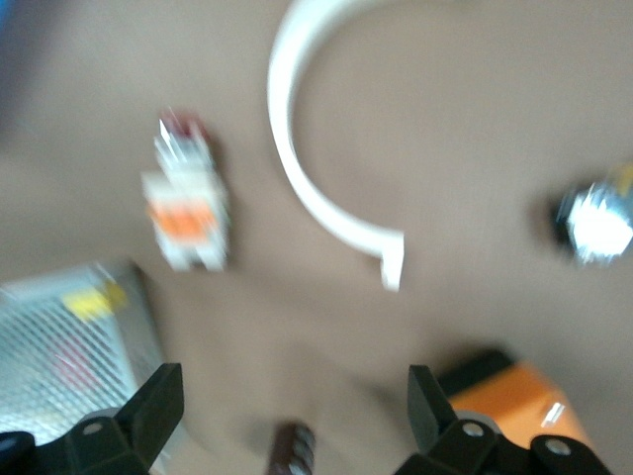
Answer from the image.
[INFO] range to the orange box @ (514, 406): 18.6 cm.
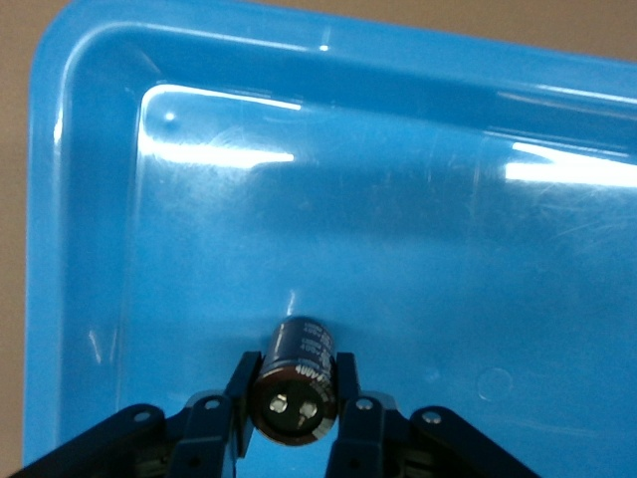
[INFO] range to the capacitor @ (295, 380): 12.7 cm.
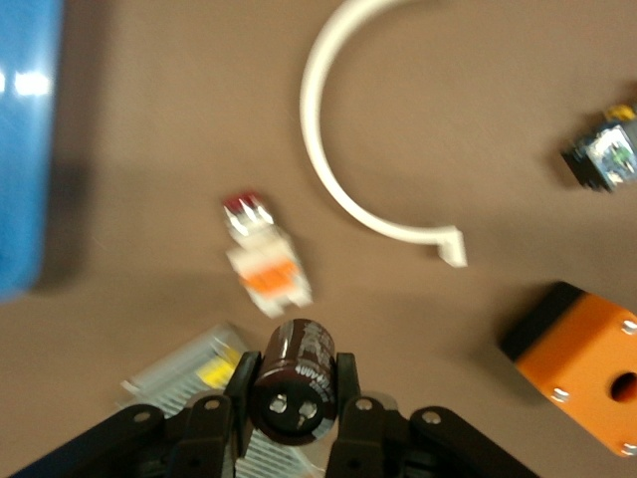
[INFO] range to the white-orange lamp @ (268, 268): 24.8 cm.
